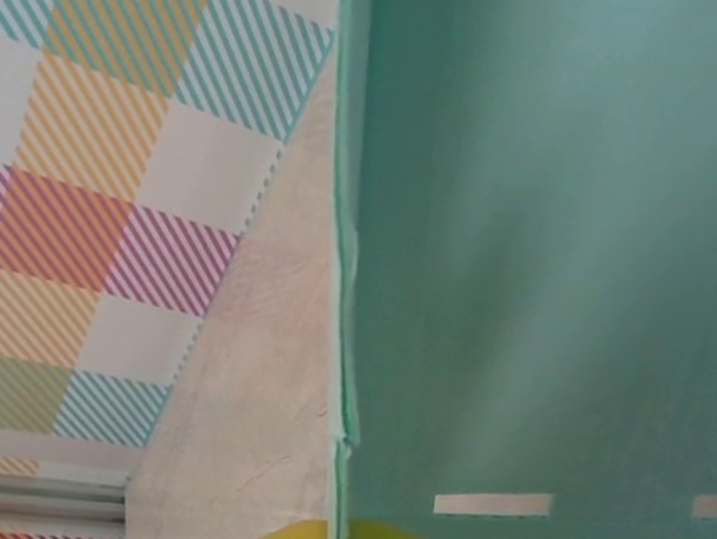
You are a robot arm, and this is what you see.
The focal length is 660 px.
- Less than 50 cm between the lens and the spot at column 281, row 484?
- yep
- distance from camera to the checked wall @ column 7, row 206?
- 47.6 cm
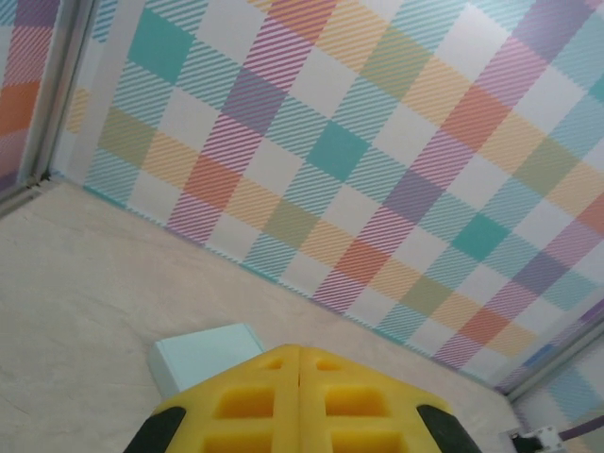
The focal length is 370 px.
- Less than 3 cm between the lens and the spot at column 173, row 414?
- nope
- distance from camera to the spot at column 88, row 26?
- 58.2 cm
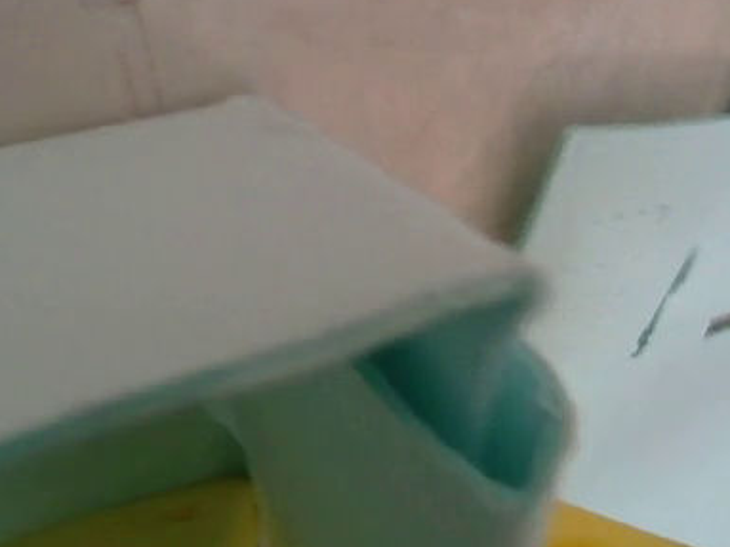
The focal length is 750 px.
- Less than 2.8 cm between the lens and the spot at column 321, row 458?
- nope
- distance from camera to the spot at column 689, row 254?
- 12.0 cm
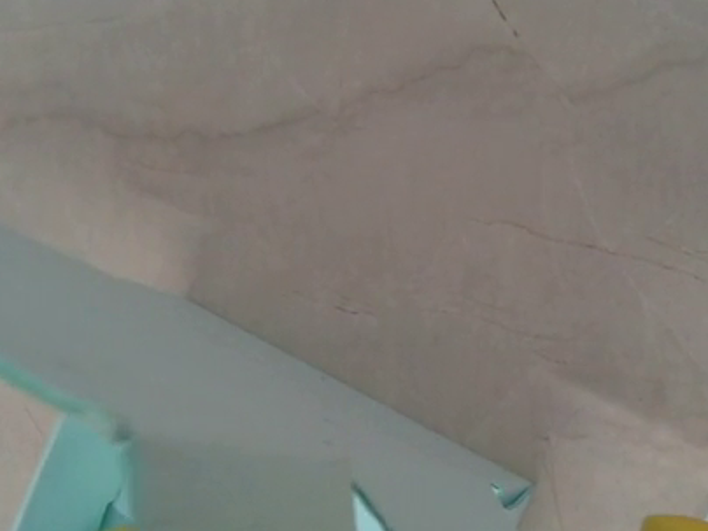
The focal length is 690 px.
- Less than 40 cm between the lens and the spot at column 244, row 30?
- yep
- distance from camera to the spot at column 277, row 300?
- 25.6 cm
